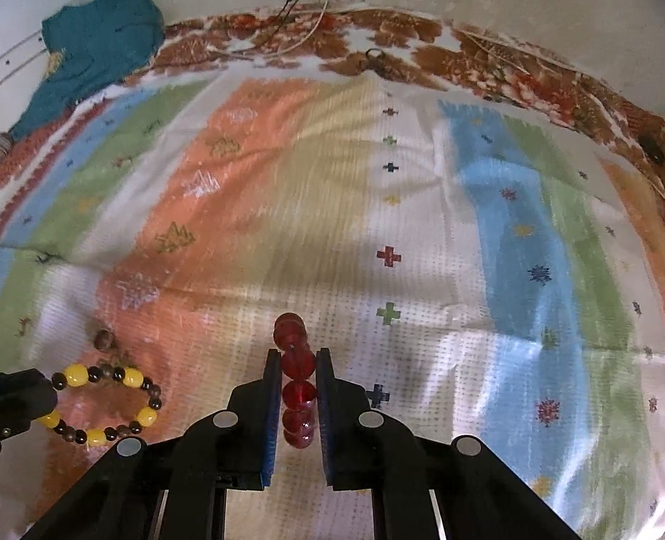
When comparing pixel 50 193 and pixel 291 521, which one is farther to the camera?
pixel 50 193

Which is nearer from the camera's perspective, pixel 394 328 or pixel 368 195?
pixel 394 328

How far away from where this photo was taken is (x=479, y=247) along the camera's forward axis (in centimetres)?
25.7

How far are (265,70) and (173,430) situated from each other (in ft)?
1.782

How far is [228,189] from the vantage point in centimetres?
28.9

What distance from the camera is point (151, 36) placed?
21.35 inches

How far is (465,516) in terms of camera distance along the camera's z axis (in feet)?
0.154

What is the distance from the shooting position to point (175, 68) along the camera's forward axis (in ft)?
1.654

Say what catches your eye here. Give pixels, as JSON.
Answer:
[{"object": "red bead bracelet", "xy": [297, 360]}]

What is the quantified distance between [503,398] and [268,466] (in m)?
0.188

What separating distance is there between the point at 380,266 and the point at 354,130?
0.196 meters

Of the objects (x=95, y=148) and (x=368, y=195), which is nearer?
(x=368, y=195)

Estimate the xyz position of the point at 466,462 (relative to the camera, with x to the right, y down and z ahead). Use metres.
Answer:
(0.033, 0.044, 0.059)

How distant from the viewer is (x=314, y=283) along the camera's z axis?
0.224 meters

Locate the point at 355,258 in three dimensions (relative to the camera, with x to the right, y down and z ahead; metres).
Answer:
(0.018, -0.009, 0.245)

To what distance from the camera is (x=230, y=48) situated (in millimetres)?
530

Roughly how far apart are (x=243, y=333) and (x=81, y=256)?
0.631 ft

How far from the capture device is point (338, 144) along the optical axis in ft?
1.093
